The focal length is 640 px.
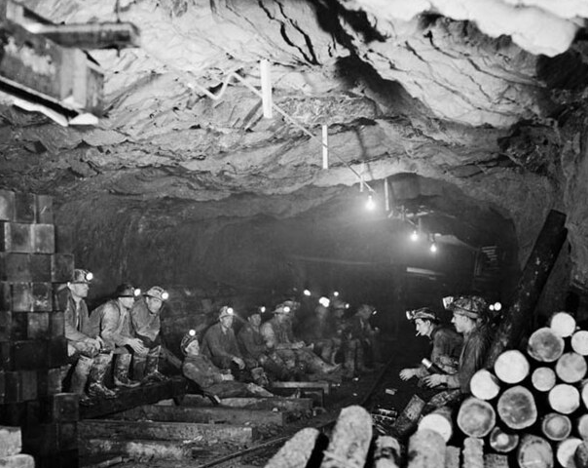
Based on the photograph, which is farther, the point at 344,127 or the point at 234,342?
the point at 234,342

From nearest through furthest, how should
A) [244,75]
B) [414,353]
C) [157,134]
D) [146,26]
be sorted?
[146,26], [244,75], [157,134], [414,353]

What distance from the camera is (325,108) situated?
712 centimetres

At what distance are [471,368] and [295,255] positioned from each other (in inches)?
452

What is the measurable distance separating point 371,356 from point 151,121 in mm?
11883

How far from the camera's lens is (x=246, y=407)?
1007 centimetres

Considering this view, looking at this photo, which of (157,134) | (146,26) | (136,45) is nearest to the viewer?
(136,45)

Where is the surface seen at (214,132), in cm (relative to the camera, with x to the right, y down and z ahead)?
(-94, -120, 760)

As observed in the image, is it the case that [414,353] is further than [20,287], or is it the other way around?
[414,353]

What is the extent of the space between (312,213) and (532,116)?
317 inches

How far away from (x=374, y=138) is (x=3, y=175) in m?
4.78

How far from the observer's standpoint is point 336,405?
1128 cm

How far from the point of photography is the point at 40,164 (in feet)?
26.0

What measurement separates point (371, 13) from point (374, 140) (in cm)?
435

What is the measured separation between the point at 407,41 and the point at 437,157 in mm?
3970

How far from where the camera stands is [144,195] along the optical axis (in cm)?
1050

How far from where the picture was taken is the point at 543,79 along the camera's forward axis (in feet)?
17.3

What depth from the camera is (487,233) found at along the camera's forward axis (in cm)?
1466

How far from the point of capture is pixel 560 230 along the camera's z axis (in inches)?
289

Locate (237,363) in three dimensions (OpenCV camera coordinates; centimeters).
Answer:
(-113, 255, 1259)

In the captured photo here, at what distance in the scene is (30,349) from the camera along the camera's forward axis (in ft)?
21.8

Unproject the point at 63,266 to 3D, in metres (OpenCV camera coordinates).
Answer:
(-2.57, 0.36, 7.10)

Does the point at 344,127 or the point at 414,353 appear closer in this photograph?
the point at 344,127
